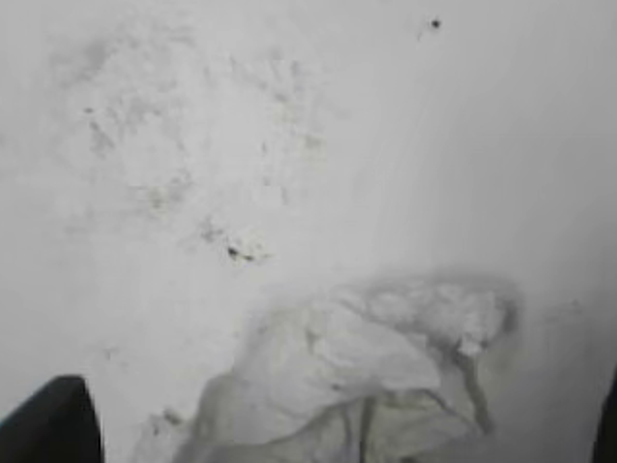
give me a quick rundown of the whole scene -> A crumpled, whitish, thin sheet-like item, maybe paper or plastic, lies on a pale surface marked with dark smudges and specks. Dark shapes that look like gripper fingers show at the lower left and right edges. The image is blurry and nearly colourless.
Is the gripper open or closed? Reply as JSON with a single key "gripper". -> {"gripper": "open"}
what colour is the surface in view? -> white to light grey, with dark smudges
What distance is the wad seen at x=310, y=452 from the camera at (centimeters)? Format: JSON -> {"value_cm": 16.2}
